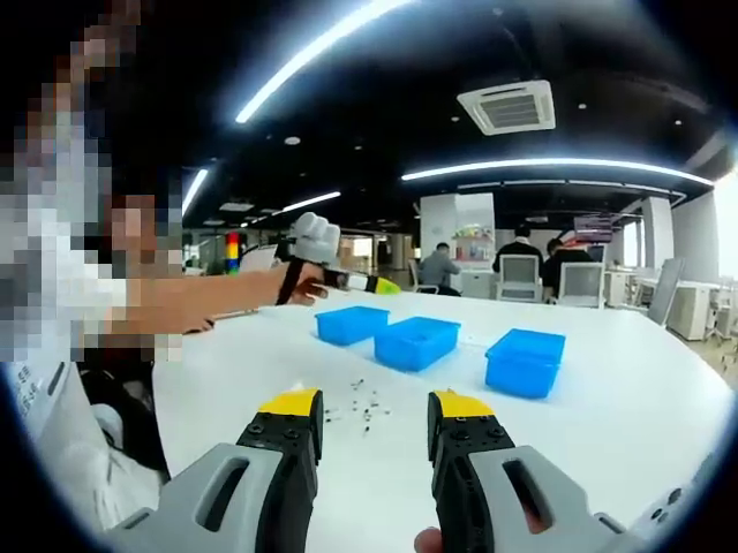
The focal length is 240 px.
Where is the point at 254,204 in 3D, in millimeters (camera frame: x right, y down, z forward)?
(-2696, -1661, 4796)

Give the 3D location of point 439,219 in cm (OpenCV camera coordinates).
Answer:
(127.6, -116.4, 457.3)

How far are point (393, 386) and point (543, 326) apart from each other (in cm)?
53.8

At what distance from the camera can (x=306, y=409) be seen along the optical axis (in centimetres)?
8.5

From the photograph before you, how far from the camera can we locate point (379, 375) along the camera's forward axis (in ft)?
1.315

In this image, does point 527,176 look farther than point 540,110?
Yes

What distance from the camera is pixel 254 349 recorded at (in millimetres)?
489

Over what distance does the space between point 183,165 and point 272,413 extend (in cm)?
465.8

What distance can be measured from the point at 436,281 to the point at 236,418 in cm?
313.4

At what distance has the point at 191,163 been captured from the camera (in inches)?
112.60

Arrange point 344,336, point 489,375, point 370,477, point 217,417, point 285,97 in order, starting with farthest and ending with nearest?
point 285,97 > point 344,336 > point 489,375 > point 217,417 > point 370,477

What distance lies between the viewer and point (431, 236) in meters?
4.622

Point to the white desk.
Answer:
(600, 426)

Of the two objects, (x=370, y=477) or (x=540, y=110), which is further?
(x=540, y=110)

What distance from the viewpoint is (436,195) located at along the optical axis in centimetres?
460.3

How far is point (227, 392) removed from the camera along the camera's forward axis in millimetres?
302

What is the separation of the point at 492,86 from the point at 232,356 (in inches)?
101.23

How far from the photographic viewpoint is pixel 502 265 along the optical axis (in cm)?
244.3
